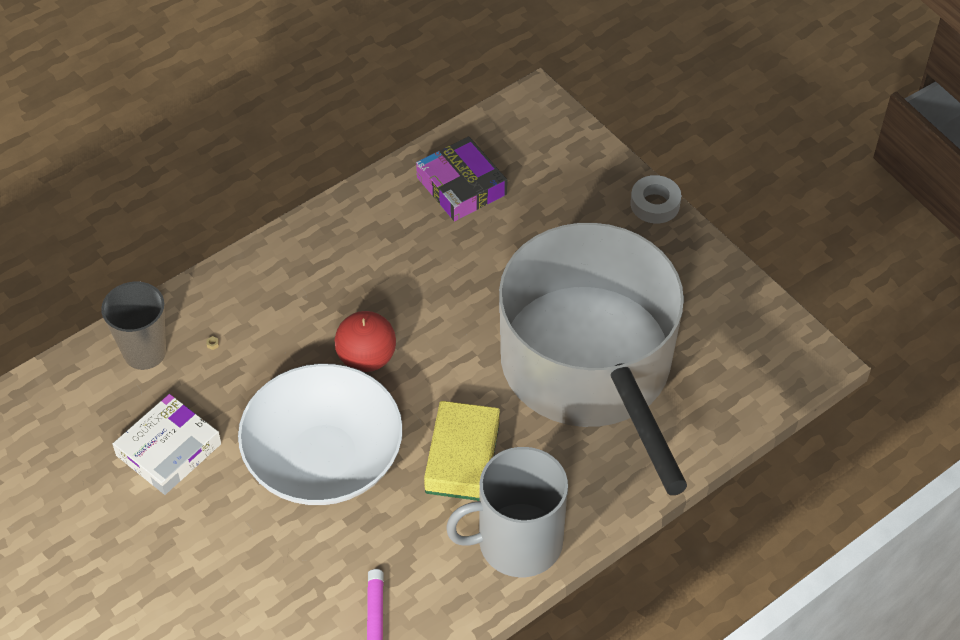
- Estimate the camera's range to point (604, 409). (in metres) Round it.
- around 1.9 m
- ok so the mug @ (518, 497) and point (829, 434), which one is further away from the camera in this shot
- point (829, 434)
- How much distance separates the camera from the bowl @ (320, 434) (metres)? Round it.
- around 1.9 m
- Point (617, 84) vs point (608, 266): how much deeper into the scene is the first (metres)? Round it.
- around 1.1 m
